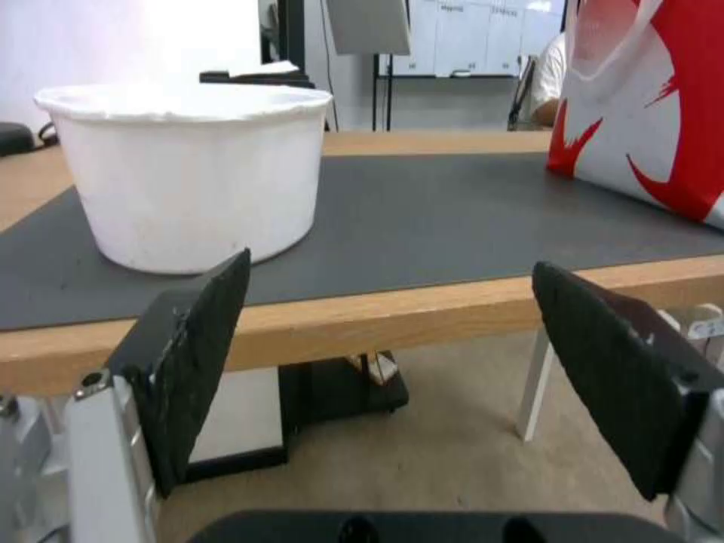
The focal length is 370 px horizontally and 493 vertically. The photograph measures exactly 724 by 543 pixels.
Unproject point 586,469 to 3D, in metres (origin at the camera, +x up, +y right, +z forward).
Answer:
(-0.479, 0.715, 1.160)

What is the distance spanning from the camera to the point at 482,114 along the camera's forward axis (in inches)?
130.82

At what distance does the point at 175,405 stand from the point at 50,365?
218mm

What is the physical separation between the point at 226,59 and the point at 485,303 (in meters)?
0.73

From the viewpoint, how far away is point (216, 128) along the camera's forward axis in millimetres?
249

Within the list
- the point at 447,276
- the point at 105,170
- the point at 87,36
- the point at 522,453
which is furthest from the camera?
the point at 522,453

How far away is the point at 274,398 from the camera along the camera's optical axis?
1.07 meters

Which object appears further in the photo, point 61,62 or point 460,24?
point 460,24

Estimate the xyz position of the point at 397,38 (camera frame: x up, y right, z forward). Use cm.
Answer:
(85.6, 16.7, 178.3)

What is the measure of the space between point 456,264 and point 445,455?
99.0 centimetres

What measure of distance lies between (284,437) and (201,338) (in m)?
1.13

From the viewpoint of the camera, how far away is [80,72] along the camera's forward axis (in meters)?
0.72

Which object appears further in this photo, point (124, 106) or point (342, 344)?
point (124, 106)

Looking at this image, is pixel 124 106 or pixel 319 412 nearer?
pixel 124 106

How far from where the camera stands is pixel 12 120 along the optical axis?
711 millimetres

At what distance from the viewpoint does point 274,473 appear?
1.12 m

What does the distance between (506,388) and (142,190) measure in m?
1.43

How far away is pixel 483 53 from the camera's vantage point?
298.8cm

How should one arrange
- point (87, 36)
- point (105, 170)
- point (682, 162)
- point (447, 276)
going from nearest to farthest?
point (105, 170) < point (447, 276) < point (682, 162) < point (87, 36)

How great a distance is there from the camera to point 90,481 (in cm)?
6.0

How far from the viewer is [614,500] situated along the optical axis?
107.9 cm

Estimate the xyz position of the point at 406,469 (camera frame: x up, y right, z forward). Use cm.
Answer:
(-46.9, 13.6, 114.4)

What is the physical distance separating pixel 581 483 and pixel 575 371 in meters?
1.28
